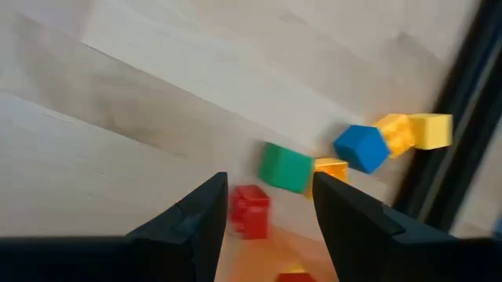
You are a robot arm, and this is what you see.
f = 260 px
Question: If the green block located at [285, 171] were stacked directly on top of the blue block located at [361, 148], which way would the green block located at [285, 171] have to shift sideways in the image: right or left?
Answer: right

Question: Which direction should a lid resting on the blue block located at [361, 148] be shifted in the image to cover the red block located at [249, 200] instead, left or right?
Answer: left

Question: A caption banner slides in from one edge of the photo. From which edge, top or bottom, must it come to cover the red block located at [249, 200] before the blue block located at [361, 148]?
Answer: bottom

